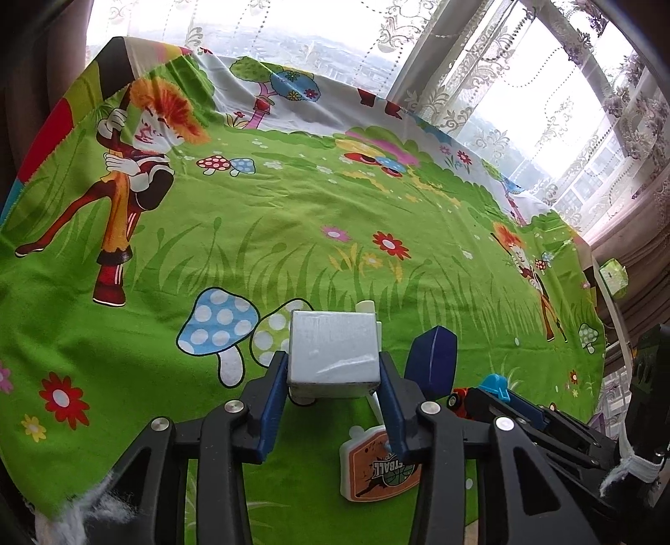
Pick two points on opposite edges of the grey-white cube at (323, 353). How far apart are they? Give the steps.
Actual size ≈ 4.0 cm
Opposite edges: (288, 358), (380, 347)
Size in the image = sqrt((380 - 288)^2 + (358 - 347)^2) = 93 px
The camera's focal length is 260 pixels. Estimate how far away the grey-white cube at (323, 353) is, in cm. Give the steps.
Depth = focal length * actual size / size in the image = 260 * 4.0 / 93 = 11.2 cm
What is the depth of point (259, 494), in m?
0.100
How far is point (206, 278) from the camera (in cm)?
15.7
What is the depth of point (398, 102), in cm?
42.8
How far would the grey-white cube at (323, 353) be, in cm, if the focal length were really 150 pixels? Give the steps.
Depth = focal length * actual size / size in the image = 150 * 4.0 / 93 = 6.5 cm
